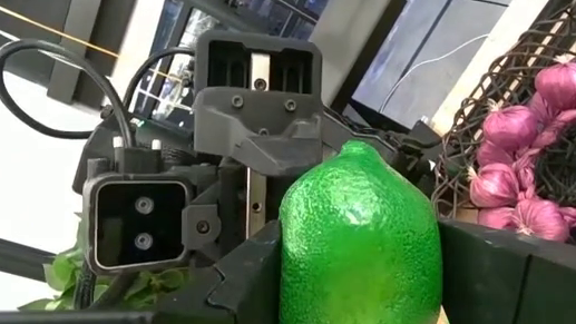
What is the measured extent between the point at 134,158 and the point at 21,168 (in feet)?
9.458

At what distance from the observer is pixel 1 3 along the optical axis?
9.308 ft

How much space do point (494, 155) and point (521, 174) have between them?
1.45 inches

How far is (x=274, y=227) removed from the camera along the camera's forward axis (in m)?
0.097

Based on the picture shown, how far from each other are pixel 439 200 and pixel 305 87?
300 millimetres

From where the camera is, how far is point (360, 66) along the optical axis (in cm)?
83.0

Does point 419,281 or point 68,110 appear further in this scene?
point 68,110

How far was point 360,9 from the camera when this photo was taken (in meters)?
0.909

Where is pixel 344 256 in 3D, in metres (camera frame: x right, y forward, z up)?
(0.014, 0.085, -0.023)

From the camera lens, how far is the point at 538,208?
30.4 centimetres

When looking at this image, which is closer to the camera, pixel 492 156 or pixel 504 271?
pixel 504 271

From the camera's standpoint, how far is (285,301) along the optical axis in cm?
8.9

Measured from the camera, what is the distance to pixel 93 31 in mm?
3104

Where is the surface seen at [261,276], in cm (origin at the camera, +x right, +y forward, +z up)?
(-0.5, 7.6, -2.4)

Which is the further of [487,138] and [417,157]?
[417,157]

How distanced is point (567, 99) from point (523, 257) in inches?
13.87

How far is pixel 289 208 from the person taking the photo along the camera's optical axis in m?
0.096

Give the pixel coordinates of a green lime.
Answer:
(360,266)
